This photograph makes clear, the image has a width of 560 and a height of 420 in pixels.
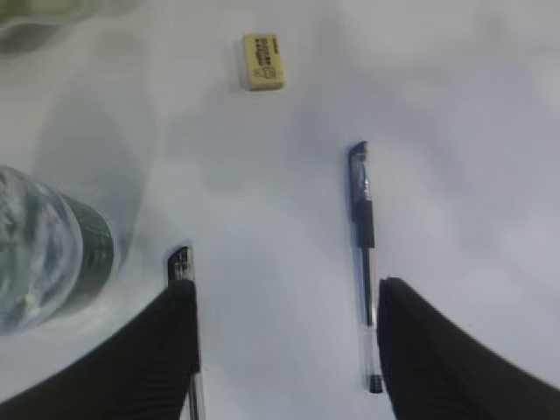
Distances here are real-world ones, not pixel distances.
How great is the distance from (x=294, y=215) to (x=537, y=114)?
7.66 inches

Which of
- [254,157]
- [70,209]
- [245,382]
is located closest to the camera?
[70,209]

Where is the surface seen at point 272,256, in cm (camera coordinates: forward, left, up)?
(26.1, 0.5, -3.7)

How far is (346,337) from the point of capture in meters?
0.260

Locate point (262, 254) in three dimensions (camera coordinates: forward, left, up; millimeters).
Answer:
(260, 11, -35)

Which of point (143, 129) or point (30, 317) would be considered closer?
point (30, 317)

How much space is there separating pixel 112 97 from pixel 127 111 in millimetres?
12

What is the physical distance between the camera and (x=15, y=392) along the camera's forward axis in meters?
0.226

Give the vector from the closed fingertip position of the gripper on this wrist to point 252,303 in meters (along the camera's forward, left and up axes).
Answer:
(0.134, 0.019, -0.032)

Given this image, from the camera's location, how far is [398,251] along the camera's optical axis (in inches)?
10.83

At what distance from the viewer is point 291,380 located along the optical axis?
0.821ft

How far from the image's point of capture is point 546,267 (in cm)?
29.1

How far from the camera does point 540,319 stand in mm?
284

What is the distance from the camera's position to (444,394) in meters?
0.077

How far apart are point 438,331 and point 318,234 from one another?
0.589 feet

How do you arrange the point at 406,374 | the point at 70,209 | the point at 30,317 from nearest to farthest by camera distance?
the point at 406,374 → the point at 30,317 → the point at 70,209

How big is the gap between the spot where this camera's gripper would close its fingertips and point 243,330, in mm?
140

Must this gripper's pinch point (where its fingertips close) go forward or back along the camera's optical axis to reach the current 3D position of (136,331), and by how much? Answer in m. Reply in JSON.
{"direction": "back", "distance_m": 0.031}

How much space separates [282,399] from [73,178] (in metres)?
0.174

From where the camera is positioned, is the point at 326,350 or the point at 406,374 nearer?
the point at 406,374

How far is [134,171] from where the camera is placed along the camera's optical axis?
255mm

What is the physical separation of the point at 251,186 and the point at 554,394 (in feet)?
0.692

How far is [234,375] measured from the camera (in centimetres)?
24.5

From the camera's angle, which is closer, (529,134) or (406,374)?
(406,374)

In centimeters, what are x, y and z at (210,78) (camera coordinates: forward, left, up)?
(27.4, 4.5, 7.5)

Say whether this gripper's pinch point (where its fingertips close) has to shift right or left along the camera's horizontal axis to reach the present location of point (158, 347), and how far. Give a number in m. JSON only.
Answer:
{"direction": "left", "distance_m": 0.027}

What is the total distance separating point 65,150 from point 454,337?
0.771 feet
